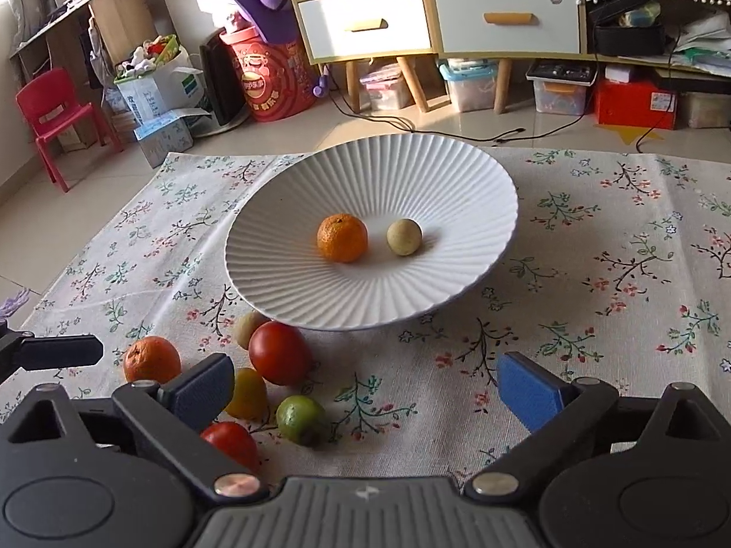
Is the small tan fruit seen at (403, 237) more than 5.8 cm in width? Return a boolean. False
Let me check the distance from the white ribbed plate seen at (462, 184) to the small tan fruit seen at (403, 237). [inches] I get 2.5 in.
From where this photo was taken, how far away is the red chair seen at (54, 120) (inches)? 60.9 in, roughly.
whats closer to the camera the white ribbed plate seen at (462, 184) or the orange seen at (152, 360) The orange, by the look of it.
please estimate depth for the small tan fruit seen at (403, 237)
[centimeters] 29.7 cm or so.
